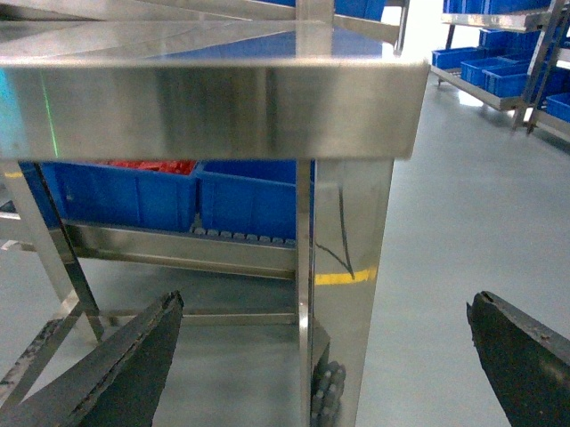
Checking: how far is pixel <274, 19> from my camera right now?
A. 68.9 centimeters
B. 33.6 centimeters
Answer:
A. 68.9 centimeters
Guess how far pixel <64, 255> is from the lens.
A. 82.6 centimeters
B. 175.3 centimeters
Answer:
A. 82.6 centimeters
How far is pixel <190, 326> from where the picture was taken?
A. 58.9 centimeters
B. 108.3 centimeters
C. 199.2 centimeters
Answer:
B. 108.3 centimeters
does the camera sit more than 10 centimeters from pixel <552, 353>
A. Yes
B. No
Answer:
B. No
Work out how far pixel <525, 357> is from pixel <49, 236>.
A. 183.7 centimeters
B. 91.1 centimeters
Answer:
B. 91.1 centimeters
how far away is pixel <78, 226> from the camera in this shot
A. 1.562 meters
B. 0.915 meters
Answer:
B. 0.915 meters
